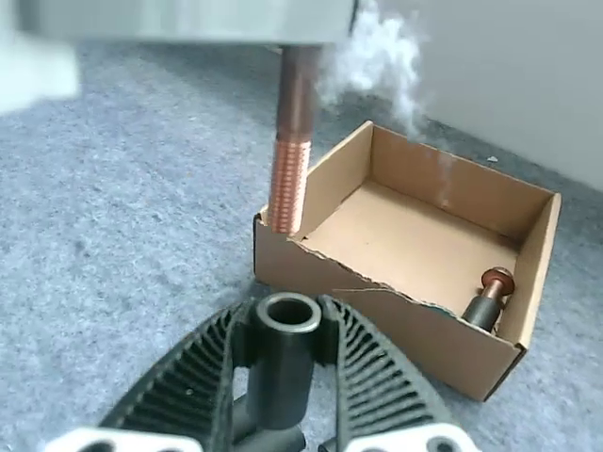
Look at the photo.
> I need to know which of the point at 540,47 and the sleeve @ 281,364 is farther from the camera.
The point at 540,47 is more distant.
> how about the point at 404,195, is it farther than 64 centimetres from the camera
No
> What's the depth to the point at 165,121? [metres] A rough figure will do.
Its depth is about 0.42 metres.
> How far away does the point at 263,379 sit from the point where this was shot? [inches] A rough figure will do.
Maybe 5 inches.
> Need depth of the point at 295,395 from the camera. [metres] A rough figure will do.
Roughly 0.12 metres from the viewpoint.
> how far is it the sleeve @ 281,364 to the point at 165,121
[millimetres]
~365 millimetres
